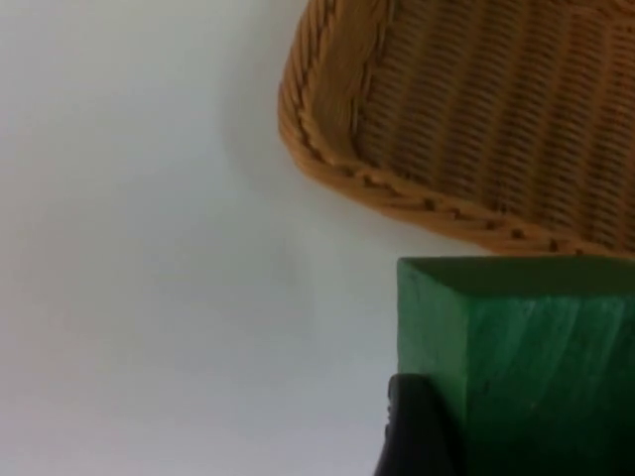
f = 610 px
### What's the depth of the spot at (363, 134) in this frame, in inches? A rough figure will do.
12in.

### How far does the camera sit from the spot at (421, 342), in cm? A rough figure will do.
12cm.

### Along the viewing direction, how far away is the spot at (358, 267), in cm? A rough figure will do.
29cm.

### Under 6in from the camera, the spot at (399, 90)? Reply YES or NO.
NO.

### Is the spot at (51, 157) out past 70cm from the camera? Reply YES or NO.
NO.

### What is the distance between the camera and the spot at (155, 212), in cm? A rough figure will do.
29cm.

